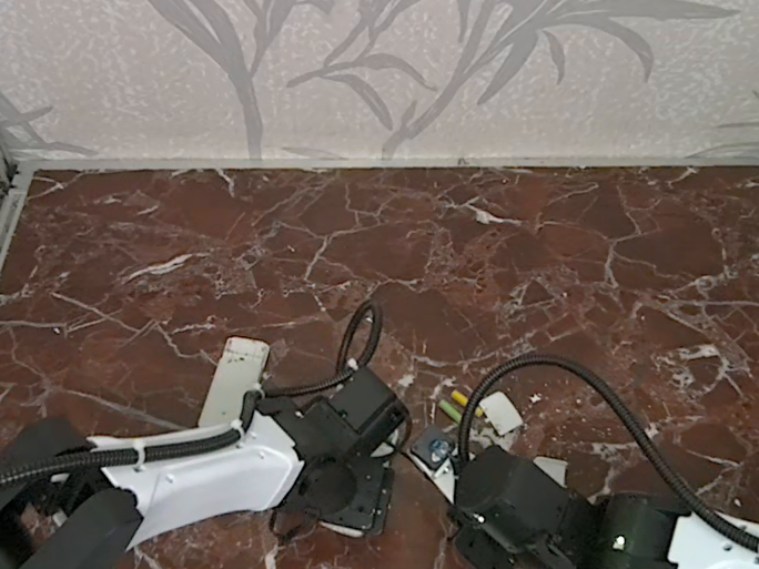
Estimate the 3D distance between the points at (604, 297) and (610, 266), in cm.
5.5
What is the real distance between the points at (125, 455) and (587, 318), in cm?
72.0
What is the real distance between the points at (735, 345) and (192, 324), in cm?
70.2
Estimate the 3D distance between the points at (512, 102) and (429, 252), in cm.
26.5
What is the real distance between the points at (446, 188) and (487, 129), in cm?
11.6
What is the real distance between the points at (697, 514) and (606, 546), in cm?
6.8
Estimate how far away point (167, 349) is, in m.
1.044
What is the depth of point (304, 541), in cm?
88.5
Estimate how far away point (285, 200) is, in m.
1.212
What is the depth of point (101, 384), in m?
1.013
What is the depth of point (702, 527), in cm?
55.9
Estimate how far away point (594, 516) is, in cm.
63.4
